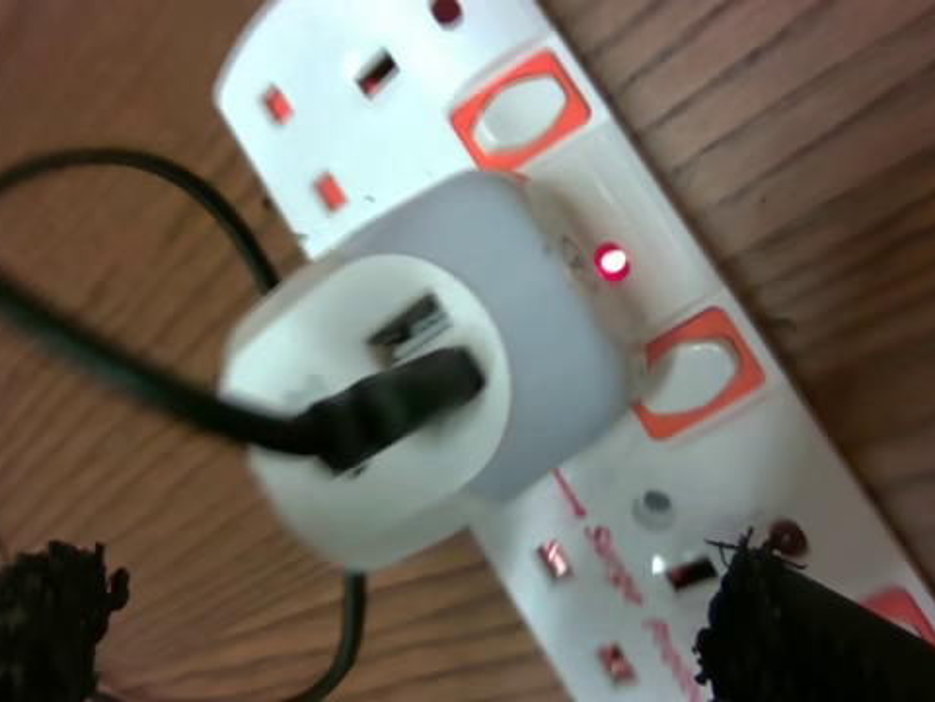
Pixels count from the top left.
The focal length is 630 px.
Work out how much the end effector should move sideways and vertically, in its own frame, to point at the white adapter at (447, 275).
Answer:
Right: 0.004 meters, then up: 0.044 meters
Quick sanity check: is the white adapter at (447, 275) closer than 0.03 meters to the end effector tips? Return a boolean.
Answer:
False
